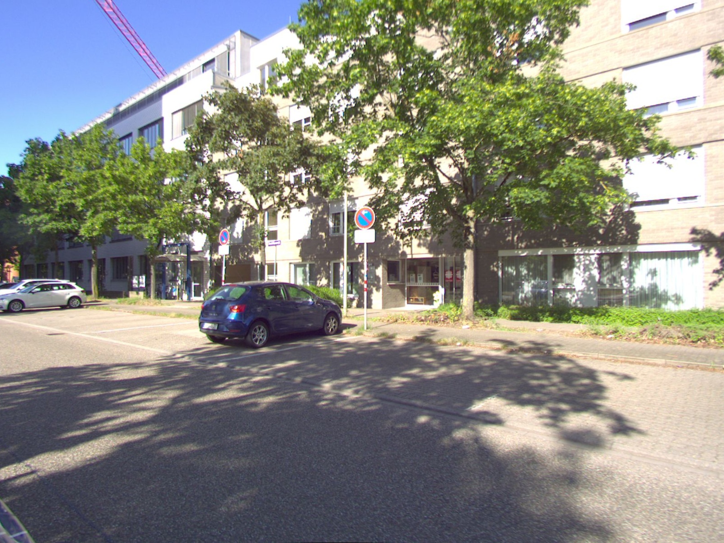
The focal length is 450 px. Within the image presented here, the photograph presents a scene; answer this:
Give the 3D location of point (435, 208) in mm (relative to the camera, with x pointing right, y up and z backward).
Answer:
(2369, 1988, -14714)

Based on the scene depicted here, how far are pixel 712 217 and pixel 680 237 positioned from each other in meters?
0.91

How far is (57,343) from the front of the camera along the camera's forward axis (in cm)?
1093

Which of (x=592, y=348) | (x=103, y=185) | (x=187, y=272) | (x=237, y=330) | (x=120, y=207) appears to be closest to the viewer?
(x=592, y=348)

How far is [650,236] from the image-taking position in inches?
580

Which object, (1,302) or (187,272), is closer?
(1,302)

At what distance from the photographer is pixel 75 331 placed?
1402 centimetres

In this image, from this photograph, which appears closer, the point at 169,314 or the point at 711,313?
the point at 711,313

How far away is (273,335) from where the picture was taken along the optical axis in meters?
10.1

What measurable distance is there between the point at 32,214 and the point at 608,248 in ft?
103

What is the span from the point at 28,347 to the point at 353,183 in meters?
9.42

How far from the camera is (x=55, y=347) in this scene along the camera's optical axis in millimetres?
10369

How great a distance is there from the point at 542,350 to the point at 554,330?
291 cm

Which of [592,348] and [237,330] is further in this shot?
[237,330]

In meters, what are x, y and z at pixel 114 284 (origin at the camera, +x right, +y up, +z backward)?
(-22.72, -1.18, -40.35)

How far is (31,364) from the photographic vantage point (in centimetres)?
787

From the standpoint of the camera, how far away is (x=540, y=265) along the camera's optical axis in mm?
17368

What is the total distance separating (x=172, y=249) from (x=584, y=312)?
2896 cm

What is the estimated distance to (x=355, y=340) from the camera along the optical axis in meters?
10.9

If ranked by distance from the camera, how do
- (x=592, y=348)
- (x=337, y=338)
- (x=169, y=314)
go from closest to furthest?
(x=592, y=348) < (x=337, y=338) < (x=169, y=314)

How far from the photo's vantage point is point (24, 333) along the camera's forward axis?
13.5 meters

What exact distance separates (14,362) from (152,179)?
14.9 metres

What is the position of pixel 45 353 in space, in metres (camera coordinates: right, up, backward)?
(-6.71, -1.69, -9.24)
